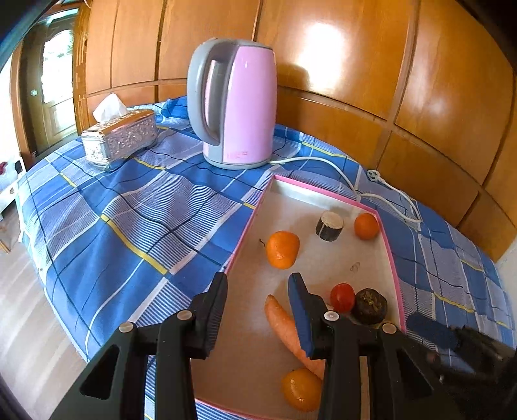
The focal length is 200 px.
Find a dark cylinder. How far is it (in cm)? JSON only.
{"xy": [330, 226], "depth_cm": 23.5}
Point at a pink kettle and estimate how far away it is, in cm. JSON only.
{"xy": [238, 103], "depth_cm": 27.1}
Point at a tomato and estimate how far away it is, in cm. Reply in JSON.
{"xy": [342, 297], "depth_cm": 16.9}
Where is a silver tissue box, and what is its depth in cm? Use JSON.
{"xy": [119, 136], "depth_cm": 30.4}
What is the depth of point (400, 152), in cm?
38.2
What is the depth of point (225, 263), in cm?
20.4
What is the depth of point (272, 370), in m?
0.129
